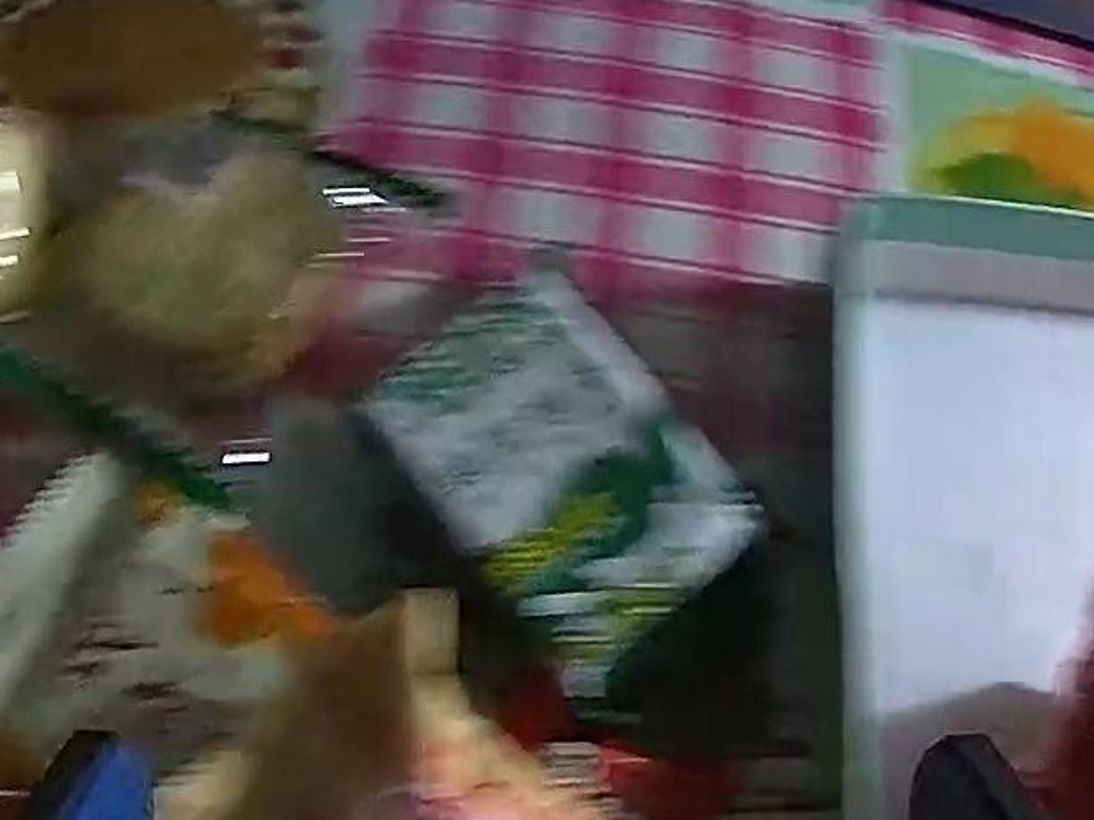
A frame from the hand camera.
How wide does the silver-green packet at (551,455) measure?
Best guess: 0.042 meters.
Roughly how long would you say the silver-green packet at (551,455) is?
It comes to about 0.062 meters.
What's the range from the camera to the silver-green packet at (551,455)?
0.179 meters.
